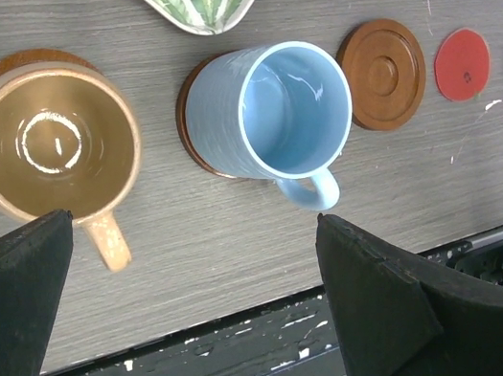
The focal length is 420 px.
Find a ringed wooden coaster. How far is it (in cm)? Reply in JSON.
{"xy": [378, 56], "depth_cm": 40.8}
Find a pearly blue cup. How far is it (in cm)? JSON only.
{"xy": [269, 102], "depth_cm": 36.0}
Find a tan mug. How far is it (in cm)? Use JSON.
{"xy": [52, 124], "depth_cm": 29.1}
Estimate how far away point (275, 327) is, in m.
0.397
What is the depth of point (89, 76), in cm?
22.3
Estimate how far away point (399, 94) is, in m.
0.419
